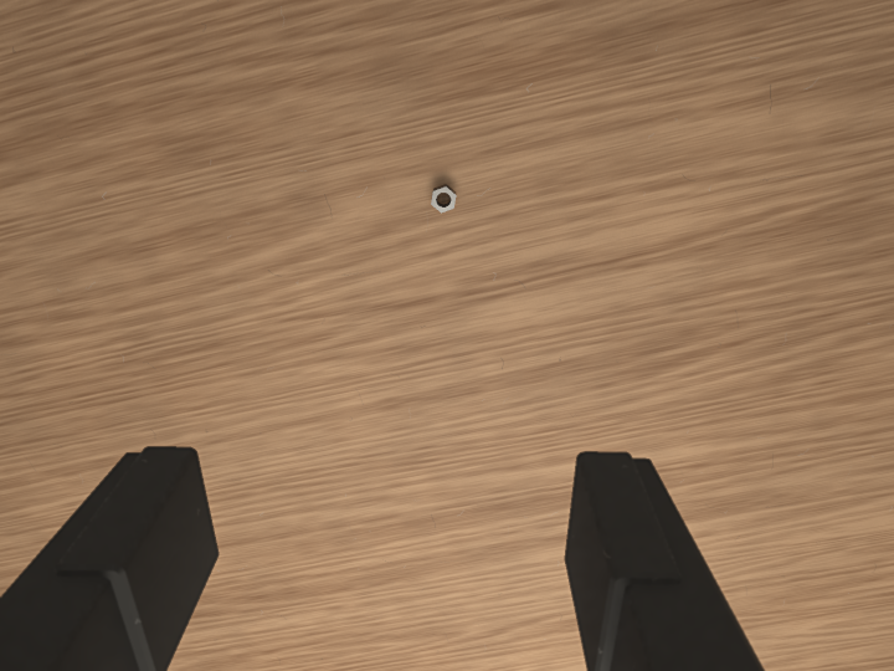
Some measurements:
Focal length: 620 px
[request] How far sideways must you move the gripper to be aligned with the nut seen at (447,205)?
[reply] Right by 0.6 centimetres
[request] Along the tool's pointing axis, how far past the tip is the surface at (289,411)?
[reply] 26.9 centimetres
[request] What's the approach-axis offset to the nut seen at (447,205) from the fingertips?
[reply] 26.2 centimetres
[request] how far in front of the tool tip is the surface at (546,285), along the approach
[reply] 26.9 centimetres
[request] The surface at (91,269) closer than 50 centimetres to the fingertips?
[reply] Yes
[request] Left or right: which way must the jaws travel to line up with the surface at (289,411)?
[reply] Left
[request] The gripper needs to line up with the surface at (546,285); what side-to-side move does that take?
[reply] Right by 6.5 centimetres
